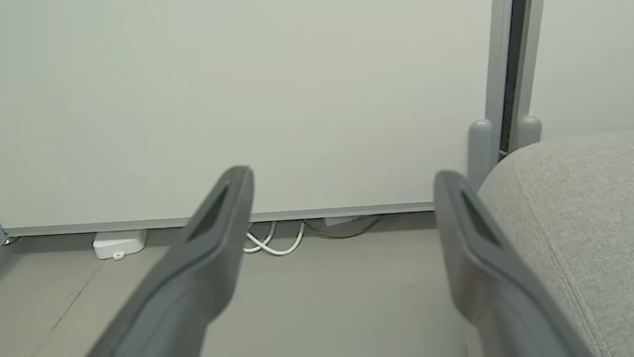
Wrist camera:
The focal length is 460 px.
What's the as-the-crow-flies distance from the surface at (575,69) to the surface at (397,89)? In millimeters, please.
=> 288 mm.
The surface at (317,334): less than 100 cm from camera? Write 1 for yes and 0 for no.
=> 1
